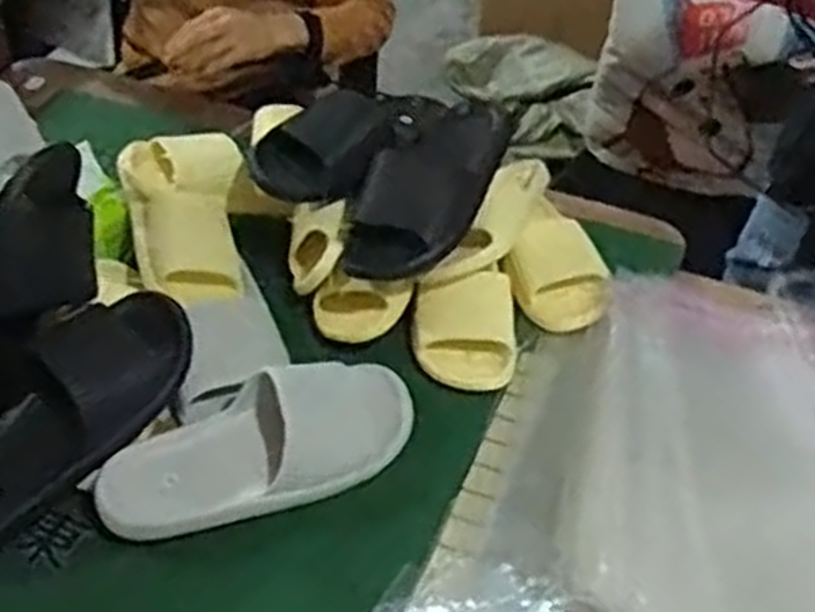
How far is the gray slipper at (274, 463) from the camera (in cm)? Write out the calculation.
Edges: (93, 485), (413, 403)
True span across the view ~ 29.4 cm
Span in the image = sqrt((413 - 93)**2 + (485 - 403)**2) = 330 px
Focal length ~ 990 px
Depth = focal length * true span / span in the image = 990 * 29.4 / 330 = 88.2 cm
